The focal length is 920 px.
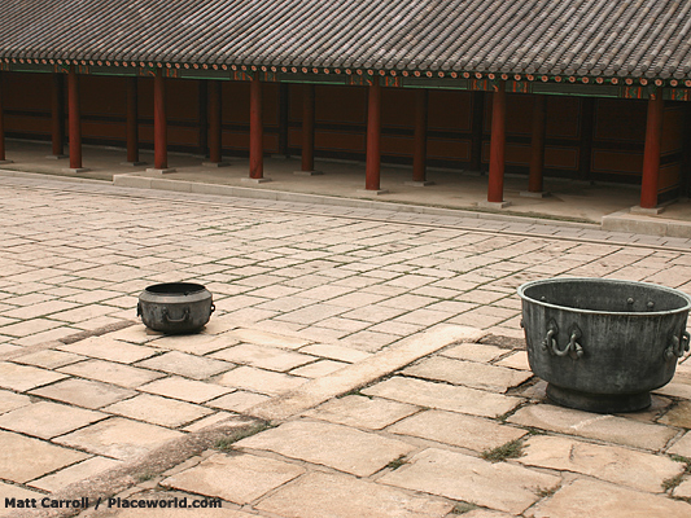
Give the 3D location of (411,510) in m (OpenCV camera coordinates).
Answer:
(0.29, 1.11, 4.04)

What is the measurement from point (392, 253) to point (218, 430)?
6.08m

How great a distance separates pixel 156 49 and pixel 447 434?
1312 cm

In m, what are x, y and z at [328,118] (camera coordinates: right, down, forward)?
(-0.35, -2.95, 19.22)

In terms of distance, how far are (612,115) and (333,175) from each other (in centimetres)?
514

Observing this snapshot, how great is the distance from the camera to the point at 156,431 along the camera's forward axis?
16.3 feet

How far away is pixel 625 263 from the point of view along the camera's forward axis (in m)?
10.4

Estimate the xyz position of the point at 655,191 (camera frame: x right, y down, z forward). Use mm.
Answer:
(4462, -980, 13189)

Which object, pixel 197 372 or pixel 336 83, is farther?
pixel 336 83

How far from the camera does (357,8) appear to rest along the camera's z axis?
52.7 ft

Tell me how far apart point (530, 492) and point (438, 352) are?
2324mm

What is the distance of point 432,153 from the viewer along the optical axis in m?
18.1

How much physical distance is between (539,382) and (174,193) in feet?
36.4

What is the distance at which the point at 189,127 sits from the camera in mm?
20596

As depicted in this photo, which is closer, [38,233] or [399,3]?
[38,233]

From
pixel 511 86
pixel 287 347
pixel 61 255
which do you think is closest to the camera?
pixel 287 347

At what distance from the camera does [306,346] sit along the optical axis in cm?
678

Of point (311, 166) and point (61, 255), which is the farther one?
point (311, 166)

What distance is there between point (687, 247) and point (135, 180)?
9.73m

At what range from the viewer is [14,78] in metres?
22.7

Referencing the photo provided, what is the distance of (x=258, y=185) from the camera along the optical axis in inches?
626

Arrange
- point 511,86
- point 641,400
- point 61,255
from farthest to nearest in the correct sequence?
1. point 511,86
2. point 61,255
3. point 641,400

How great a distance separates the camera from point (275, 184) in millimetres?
16053
